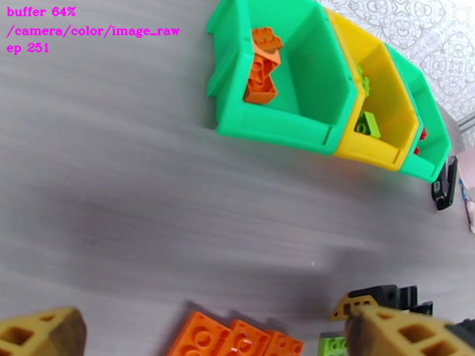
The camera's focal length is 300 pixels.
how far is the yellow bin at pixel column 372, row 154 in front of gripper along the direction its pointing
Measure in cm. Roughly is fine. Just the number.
21
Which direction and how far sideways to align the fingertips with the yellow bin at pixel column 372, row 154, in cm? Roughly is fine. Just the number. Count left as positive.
-18
